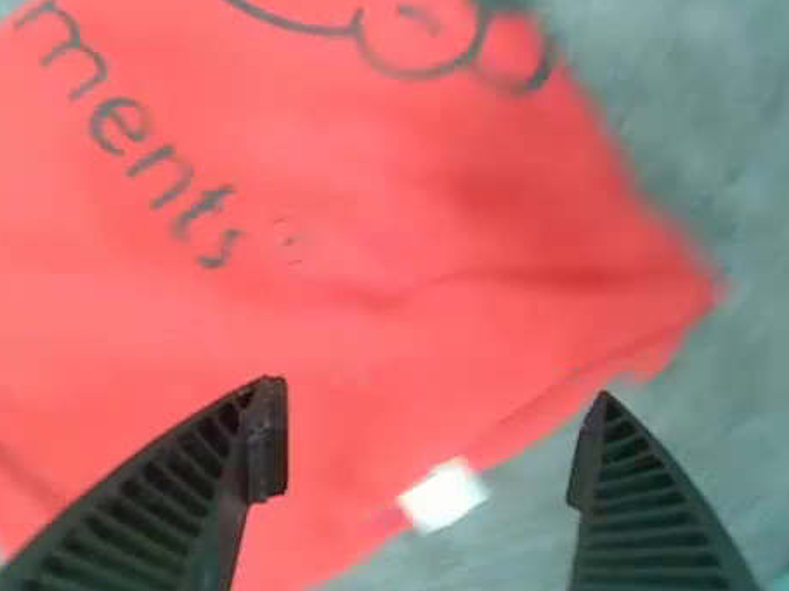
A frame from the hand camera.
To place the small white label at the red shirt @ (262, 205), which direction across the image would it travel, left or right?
Left.
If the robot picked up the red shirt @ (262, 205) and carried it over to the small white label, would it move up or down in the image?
Down.
